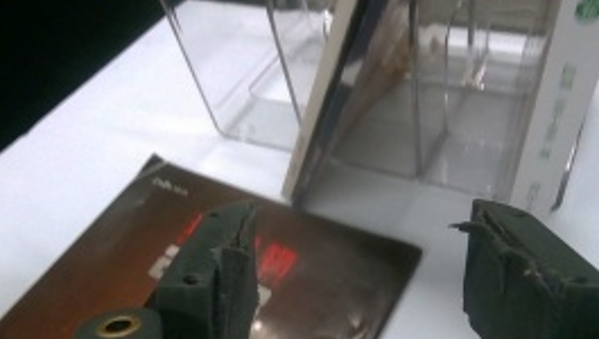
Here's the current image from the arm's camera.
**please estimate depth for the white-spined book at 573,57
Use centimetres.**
14.6 cm

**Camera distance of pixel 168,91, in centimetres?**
43.3 cm

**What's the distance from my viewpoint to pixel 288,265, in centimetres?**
27.0 cm

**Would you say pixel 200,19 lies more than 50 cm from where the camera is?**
Nope

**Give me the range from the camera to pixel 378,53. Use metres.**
0.222 m

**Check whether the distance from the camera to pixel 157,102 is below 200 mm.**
Nope

